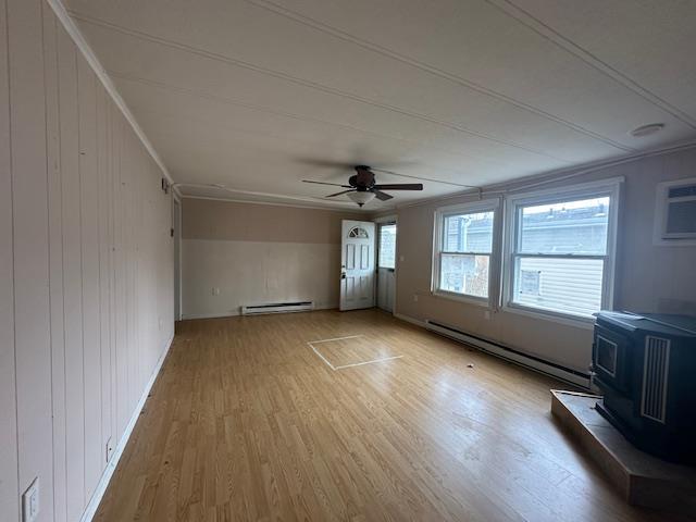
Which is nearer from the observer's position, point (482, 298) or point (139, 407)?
point (139, 407)

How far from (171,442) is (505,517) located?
2143mm

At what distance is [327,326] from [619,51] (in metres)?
4.63

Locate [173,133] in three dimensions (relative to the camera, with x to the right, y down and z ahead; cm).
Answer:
(-145, -106, 232)

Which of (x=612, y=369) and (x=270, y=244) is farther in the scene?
(x=270, y=244)

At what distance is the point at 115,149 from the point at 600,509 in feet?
11.6

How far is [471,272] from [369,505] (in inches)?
138

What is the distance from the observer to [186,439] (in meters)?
2.00

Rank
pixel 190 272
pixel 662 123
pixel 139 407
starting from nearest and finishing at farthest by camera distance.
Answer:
1. pixel 662 123
2. pixel 139 407
3. pixel 190 272

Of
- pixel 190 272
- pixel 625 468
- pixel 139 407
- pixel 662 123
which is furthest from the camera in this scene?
pixel 190 272

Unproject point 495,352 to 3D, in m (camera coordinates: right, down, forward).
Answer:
(2.00, 1.24, 3.79)

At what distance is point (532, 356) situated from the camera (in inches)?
133

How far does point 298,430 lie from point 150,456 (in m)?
0.97

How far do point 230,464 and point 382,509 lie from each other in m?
0.98

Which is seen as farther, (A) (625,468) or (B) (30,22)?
(A) (625,468)

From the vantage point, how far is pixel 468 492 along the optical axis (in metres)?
1.63

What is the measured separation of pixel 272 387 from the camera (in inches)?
110

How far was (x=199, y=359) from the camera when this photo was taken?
3428 millimetres

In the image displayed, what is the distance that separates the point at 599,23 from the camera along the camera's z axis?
3.69 ft

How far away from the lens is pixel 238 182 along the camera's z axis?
3.99 m

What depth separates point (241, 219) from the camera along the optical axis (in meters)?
5.64

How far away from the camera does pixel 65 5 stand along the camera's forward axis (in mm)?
1100

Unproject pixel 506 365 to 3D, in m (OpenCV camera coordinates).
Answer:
(1.96, 1.30, 3.46)
